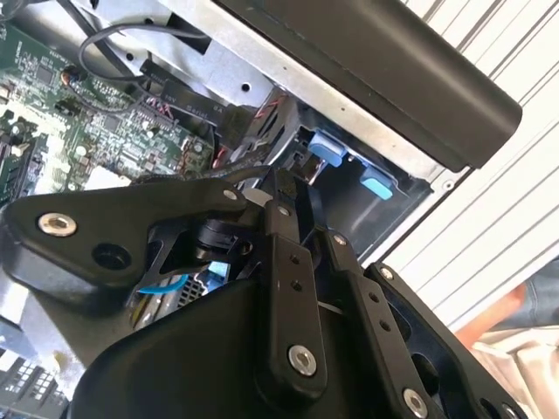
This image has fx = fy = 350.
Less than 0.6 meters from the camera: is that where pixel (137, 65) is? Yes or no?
Yes.
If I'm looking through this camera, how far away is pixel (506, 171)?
Somewhere near 33.9 centimeters.
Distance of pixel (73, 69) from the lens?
Looks like 26.4 centimeters.
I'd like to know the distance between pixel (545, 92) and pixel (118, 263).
Roughly 37.1 centimeters.
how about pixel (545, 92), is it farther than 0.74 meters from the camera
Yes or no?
No.
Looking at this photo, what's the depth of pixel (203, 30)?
I'd estimate 12.5 centimeters.
